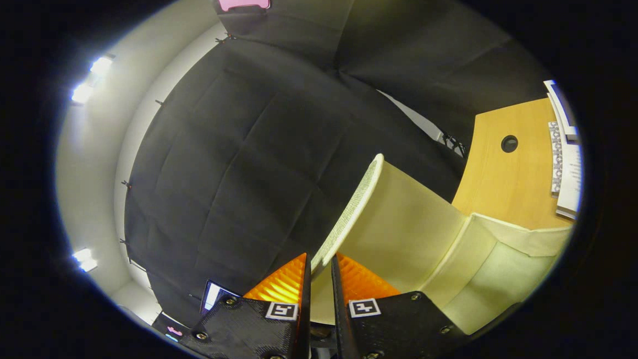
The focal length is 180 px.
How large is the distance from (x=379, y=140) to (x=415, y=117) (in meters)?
0.280

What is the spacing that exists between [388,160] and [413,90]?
0.380m

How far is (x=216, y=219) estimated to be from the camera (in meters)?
0.752

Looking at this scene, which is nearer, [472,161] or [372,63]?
[472,161]

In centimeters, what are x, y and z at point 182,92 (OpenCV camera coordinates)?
(-81.7, -60.8, 72.3)

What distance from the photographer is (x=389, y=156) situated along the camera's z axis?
759mm

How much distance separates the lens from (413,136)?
0.759m

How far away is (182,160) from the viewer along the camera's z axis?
739 mm

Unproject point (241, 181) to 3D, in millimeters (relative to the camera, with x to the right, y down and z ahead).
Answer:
(-343, 9, 751)

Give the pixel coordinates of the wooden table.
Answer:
[511,175]

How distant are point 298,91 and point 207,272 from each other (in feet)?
3.992

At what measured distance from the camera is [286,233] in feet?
2.497

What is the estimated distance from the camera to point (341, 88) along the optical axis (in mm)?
740

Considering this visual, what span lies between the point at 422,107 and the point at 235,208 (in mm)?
1002

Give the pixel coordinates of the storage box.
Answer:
(489, 275)

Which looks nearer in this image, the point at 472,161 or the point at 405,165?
the point at 472,161

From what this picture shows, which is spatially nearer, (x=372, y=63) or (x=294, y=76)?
(x=372, y=63)

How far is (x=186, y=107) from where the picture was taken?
73.1 cm

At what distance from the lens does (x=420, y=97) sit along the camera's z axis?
60.5cm
